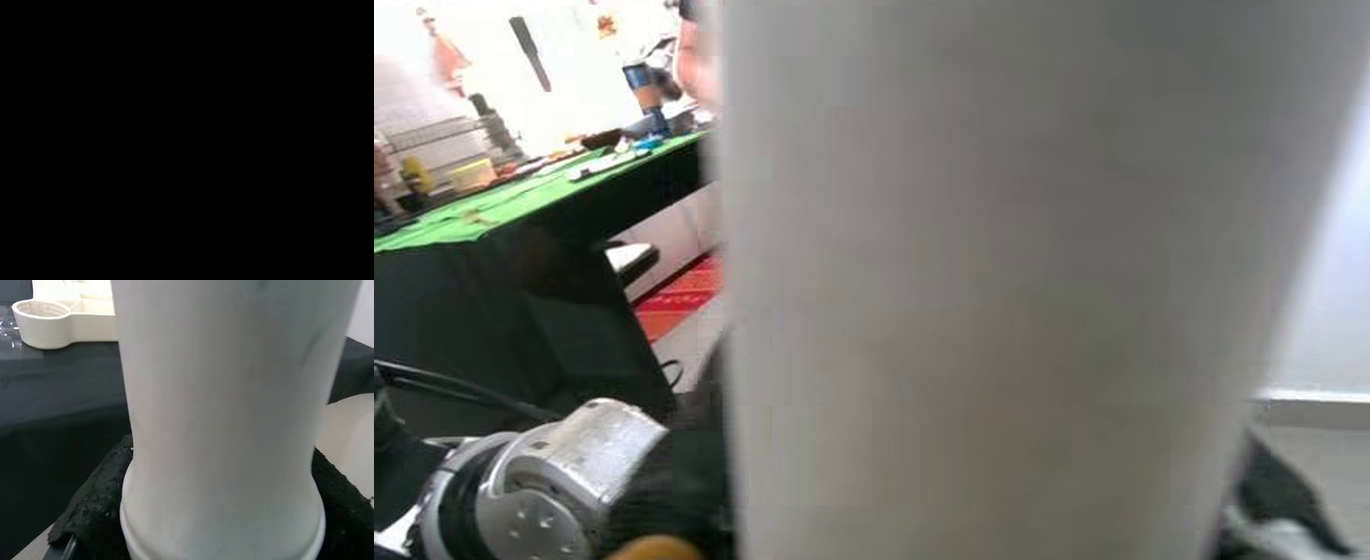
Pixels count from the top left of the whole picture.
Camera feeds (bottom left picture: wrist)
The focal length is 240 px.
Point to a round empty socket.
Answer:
(43, 315)

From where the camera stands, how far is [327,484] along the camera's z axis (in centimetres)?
6.4

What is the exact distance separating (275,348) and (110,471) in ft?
0.172

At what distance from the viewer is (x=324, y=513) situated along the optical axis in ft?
0.203

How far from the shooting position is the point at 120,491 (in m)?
0.063

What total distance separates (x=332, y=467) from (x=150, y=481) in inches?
2.04

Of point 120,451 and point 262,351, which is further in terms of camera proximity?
point 120,451

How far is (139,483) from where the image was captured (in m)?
0.059

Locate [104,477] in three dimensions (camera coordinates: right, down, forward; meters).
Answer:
(-0.023, 0.016, 0.063)

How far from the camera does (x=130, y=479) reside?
63 millimetres

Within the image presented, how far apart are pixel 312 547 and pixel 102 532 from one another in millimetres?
50

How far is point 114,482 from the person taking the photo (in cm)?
6.3

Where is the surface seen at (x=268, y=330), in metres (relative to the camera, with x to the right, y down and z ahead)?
(0.017, -0.019, 0.050)

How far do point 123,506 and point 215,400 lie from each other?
0.036 metres

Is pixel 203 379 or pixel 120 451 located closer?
pixel 203 379

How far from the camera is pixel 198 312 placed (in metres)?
0.050

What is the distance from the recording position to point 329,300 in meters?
0.051
